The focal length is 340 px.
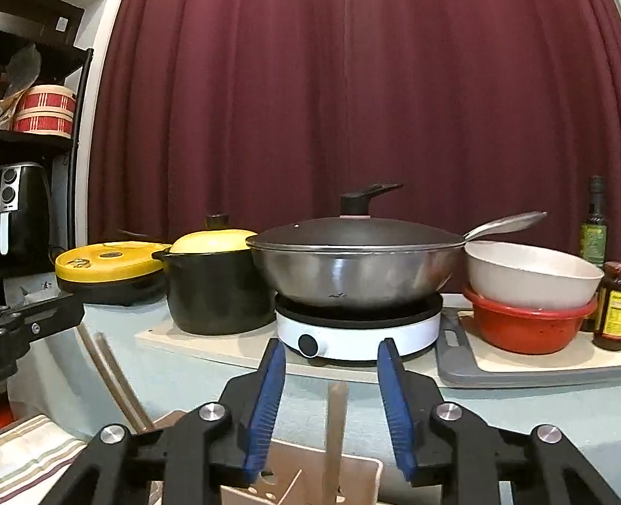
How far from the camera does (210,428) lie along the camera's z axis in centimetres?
7.2

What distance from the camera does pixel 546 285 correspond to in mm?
333

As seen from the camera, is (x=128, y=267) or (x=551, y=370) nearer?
(x=551, y=370)

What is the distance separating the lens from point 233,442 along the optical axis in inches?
2.83

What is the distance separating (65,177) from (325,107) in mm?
883

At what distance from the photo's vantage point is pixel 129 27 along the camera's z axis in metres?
0.941

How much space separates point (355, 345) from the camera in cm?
39.4

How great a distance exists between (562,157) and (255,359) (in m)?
0.830

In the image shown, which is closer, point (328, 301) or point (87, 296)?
point (328, 301)

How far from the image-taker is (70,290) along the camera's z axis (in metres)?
0.585

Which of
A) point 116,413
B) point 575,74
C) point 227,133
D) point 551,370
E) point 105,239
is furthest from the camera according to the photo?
point 105,239

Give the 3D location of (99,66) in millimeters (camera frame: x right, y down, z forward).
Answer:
(-812, -712, 953)

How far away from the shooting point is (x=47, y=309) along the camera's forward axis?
139 millimetres

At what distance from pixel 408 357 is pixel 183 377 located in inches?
12.81

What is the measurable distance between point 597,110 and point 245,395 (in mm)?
864

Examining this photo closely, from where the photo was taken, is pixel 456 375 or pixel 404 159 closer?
pixel 456 375

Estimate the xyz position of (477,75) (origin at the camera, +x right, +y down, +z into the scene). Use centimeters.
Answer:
(40.8, -44.8, 68.5)

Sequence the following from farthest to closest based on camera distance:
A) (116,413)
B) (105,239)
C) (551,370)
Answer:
(105,239), (116,413), (551,370)

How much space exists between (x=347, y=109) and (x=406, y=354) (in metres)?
0.634

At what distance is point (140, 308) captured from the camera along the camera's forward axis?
2.155 feet

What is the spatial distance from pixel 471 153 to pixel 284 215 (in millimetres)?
524

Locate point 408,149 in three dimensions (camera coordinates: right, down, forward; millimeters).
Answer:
(236, -251, 769)

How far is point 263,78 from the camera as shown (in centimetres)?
87.0
